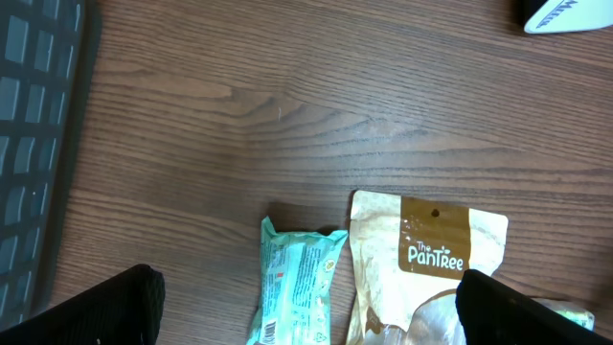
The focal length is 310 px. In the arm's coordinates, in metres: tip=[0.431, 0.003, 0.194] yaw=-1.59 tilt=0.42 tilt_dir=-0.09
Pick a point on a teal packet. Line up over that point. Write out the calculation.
Teal packet: at (299, 254)
Going straight down, the gripper lands at: (299, 200)
Error right in the image ≈ 0.000 m
Error up in the image ≈ -0.042 m
Image right, in the arm's axes = (cos(yaw), sin(yaw)) = (cos(-1.59), sin(-1.59)) = (-0.019, -1.000)
Image up, in the arm's axes = (-sin(yaw), cos(yaw)) = (1.000, -0.019)
Move = error right × image right + error up × image up = 0.000 × (-0.019, -1.000) + (-0.042) × (1.000, -0.019) = (-0.042, 0.001) m
Target = tip + move = (0.431, 0.003) + (-0.042, 0.001) = (0.389, 0.004) m
Distance to move = √((-0.042)² + 0.001²) = 0.042 m
Lined up before moving (within 0.02 m)? 0.042 ≥ 0.02, so no
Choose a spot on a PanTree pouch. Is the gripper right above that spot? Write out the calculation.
PanTree pouch: at (420, 240)
Going straight down, the gripper lands at: (299, 200)
Error right in the image ≈ 0.107 m
Error up in the image ≈ -0.031 m
Image right, in the arm's axes = (cos(yaw), sin(yaw)) = (cos(-1.59), sin(-1.59)) = (-0.019, -1.000)
Image up, in the arm's axes = (-sin(yaw), cos(yaw)) = (1.000, -0.019)
Move = error right × image right + error up × image up = 0.107 × (-0.019, -1.000) + (-0.031) × (1.000, -0.019) = (-0.033, -0.106) m
Target = tip + move = (0.431, 0.003) + (-0.033, -0.106) = (0.398, -0.103) m
Distance to move = √((-0.033)² + (-0.106)²) = 0.111 m
Lined up (within 0.02 m)? 0.111 ≥ 0.02, so no
